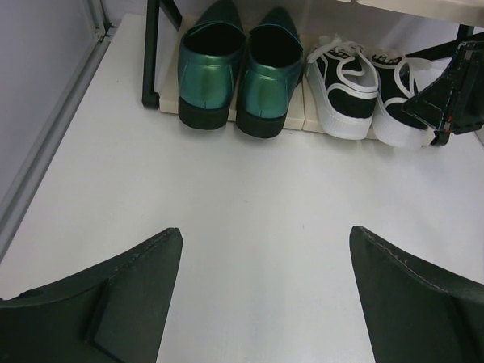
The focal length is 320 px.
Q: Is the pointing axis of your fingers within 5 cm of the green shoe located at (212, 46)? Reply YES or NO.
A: NO
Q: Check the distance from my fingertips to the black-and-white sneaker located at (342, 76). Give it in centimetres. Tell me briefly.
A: About 37.0 cm from the black-and-white sneaker located at (342, 76).
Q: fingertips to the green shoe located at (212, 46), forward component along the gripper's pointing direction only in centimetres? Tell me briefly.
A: 35.5 cm along the approach axis.
